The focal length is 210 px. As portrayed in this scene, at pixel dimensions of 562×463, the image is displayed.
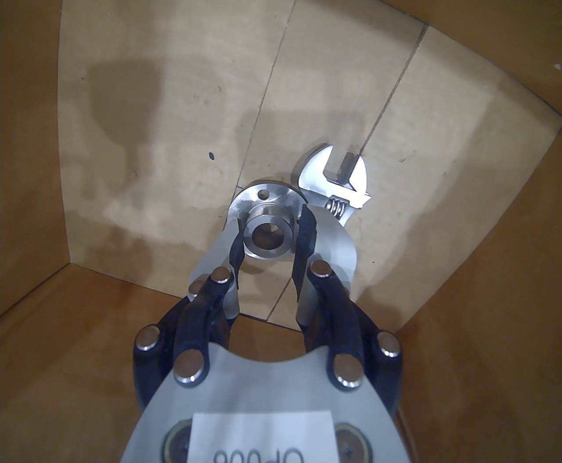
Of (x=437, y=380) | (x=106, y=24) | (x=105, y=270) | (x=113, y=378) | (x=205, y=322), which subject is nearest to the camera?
(x=205, y=322)

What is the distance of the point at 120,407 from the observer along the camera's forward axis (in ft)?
0.344

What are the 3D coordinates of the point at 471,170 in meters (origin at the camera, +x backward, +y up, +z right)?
(-0.117, 0.033, 0.117)

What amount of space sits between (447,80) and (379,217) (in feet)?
0.264

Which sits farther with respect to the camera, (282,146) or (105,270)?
(105,270)

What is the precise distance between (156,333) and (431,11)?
0.542ft

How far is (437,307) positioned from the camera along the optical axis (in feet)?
0.505

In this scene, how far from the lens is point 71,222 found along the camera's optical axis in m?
0.145

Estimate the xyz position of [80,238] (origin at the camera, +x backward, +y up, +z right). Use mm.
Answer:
(-151, -10, -145)

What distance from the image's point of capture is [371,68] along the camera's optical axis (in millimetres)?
97

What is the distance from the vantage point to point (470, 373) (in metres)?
0.118

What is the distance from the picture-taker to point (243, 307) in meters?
0.181

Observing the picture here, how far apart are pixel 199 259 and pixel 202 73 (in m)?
0.115

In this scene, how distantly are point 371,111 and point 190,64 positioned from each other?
9.4 centimetres

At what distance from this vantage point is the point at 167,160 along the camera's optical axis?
0.122 m

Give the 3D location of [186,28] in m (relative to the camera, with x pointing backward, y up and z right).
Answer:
(-0.092, 0.092, -0.041)

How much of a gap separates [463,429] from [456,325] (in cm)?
6.2

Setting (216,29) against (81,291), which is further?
(81,291)

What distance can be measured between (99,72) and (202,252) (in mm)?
118

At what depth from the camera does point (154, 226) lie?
143 millimetres

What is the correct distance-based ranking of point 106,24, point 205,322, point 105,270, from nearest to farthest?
point 205,322
point 106,24
point 105,270

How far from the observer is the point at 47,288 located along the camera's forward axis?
140mm
